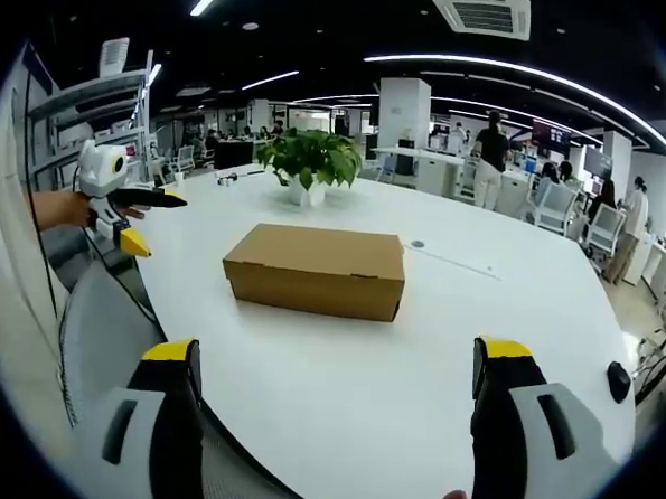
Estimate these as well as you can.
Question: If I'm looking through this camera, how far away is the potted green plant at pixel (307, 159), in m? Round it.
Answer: 0.75 metres

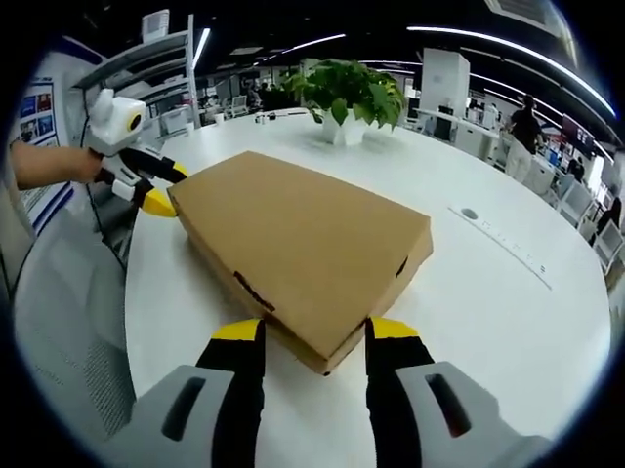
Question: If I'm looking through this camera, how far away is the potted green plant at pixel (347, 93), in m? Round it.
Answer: 0.48 metres

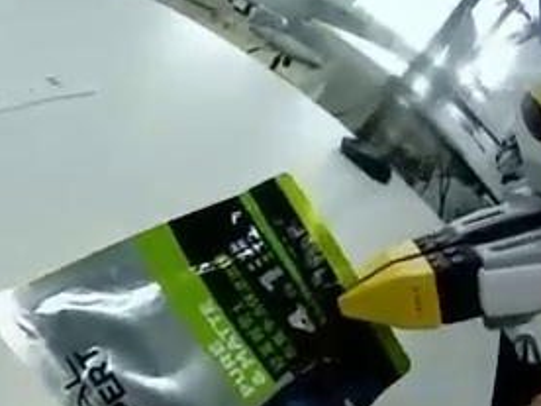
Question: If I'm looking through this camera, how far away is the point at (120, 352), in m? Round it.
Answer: 0.11 metres

